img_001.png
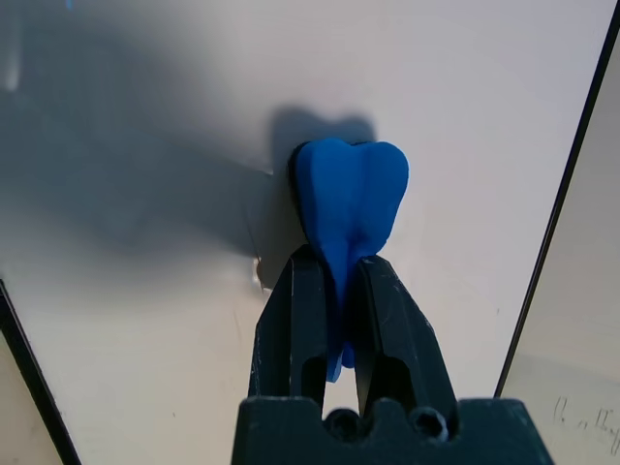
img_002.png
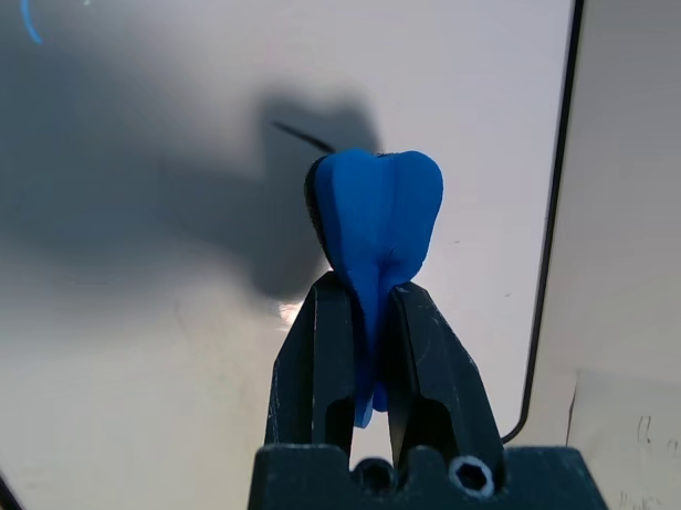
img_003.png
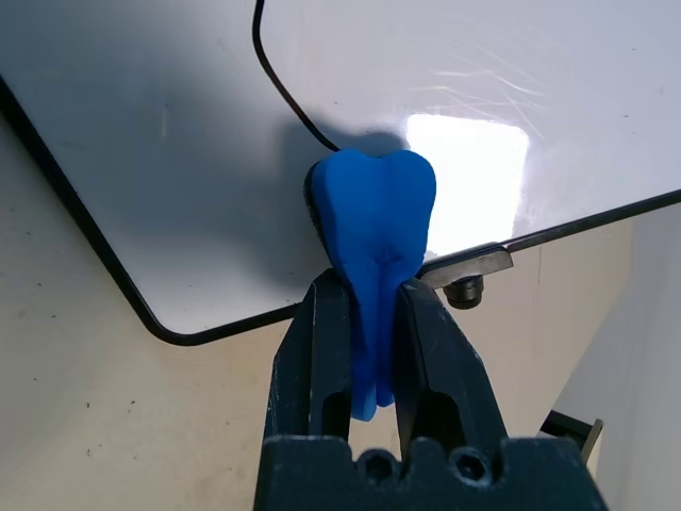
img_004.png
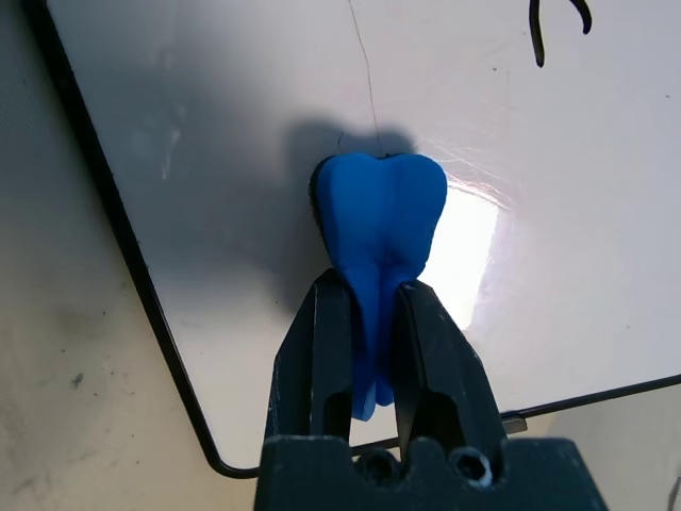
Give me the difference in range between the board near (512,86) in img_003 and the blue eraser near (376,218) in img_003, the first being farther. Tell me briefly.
The board near (512,86) in img_003 is 21 mm farther back.
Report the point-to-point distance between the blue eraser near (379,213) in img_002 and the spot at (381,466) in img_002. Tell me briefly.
Looks like 61 mm.
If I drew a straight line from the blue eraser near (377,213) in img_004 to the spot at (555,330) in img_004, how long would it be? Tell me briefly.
103 mm
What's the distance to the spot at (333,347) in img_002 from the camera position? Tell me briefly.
That's 86 mm.
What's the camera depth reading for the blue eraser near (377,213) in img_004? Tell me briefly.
The depth is 109 mm.
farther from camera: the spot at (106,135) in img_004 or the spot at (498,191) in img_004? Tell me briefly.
The spot at (498,191) in img_004 is farther.
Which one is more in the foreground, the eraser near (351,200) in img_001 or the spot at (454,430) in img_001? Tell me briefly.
The spot at (454,430) in img_001, I think.
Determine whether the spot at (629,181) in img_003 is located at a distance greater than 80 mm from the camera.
Yep
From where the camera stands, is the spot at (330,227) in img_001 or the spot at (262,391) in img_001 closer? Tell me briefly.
The spot at (262,391) in img_001 is nearer.
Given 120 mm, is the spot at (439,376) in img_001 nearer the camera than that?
Yep
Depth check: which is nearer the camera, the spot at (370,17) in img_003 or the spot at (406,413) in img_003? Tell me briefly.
The spot at (406,413) in img_003 sits closer.
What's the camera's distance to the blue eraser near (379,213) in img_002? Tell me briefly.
About 109 mm.
